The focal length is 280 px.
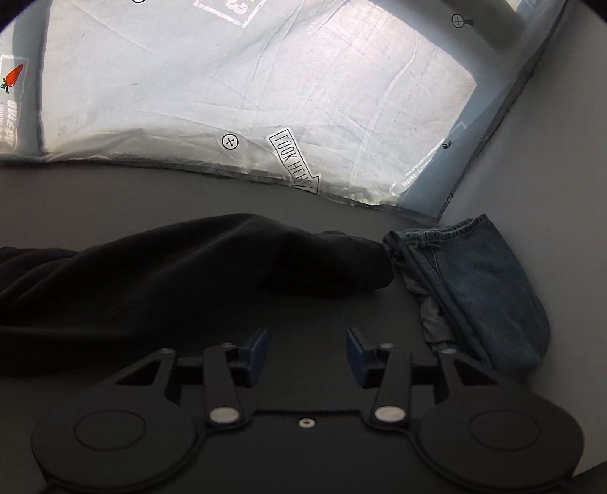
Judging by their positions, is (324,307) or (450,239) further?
(450,239)

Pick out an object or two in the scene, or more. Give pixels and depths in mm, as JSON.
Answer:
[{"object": "elastic waistband", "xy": [444, 235], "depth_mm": 470}]

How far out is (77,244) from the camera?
245 millimetres

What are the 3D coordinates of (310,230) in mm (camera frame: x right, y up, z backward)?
(1, 51, -447)

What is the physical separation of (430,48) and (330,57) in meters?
0.184

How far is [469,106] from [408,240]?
1.098 feet

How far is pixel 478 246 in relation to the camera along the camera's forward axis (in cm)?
44.3

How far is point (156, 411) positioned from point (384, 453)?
50 mm

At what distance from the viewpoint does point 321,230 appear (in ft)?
1.509

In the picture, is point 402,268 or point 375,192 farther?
point 375,192

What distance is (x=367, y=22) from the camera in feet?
1.031

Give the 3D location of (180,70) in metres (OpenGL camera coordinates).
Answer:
(-0.192, 0.285, -0.318)

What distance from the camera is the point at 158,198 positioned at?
35.6 centimetres

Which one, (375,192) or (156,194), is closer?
(156,194)

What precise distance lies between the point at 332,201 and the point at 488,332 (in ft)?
1.189

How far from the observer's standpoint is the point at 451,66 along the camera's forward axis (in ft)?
1.246

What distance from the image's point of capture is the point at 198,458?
0.041 metres

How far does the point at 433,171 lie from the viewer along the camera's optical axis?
0.567m
